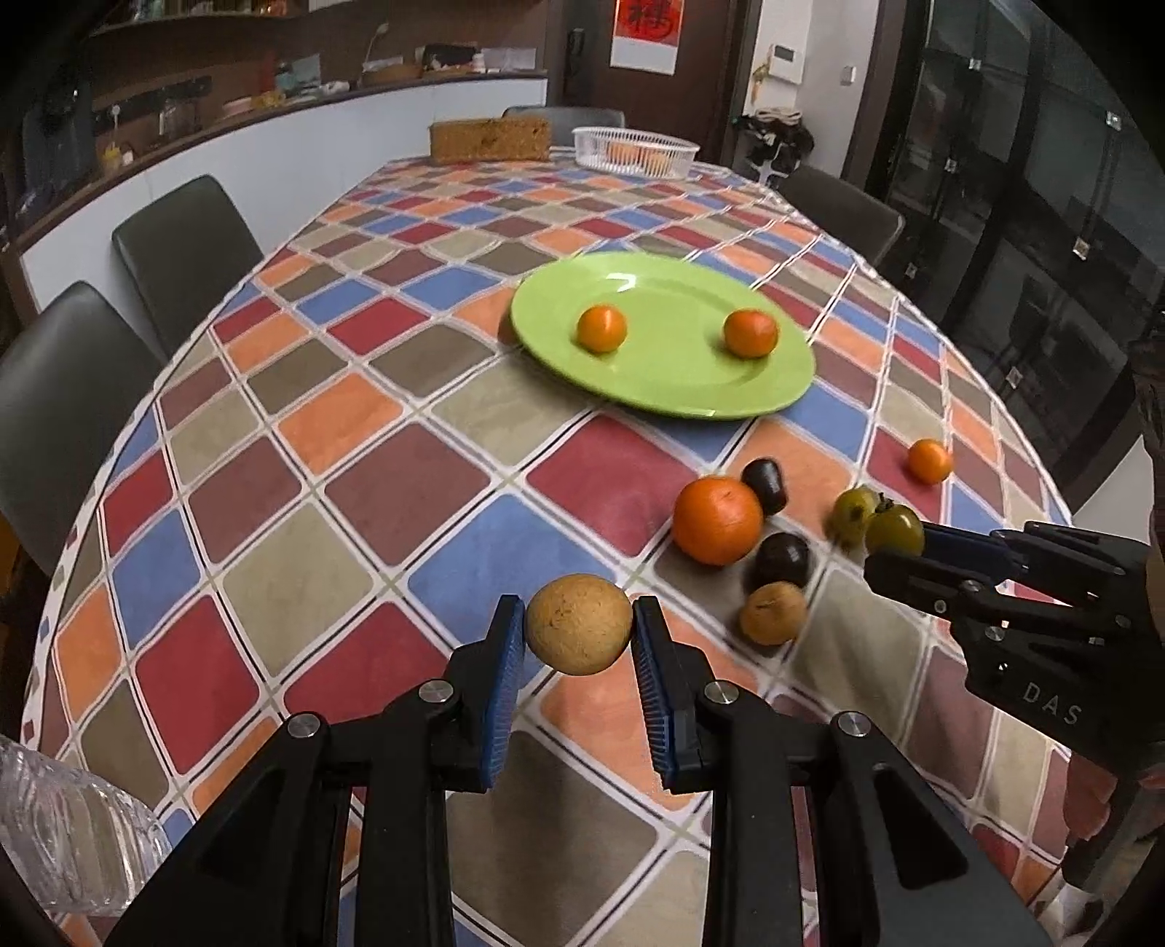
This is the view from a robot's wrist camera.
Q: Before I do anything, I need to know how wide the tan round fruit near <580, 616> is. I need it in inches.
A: I'd put it at 1.1in.
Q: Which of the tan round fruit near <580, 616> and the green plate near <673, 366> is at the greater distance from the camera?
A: The green plate is deeper.
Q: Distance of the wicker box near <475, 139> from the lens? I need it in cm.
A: It's about 68.6cm away.
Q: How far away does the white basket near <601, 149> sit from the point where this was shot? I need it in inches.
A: Estimated at 26.3in.
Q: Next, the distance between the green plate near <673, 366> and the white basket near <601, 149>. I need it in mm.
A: ~692mm
